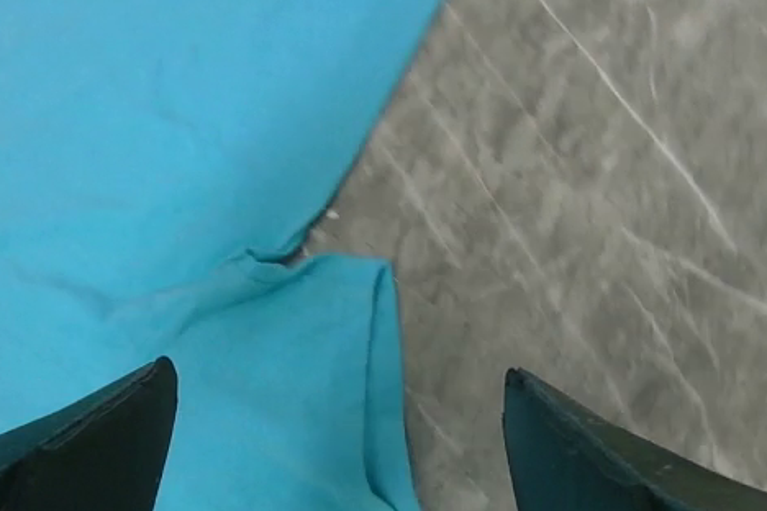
In the left-right direction, the teal cloth at pixel (108, 108) is displaced from the claw by 11.4 cm to the left.
Along the tool axis, the teal cloth at pixel (108, 108) sits beyond the tool tip by 17.4 cm.
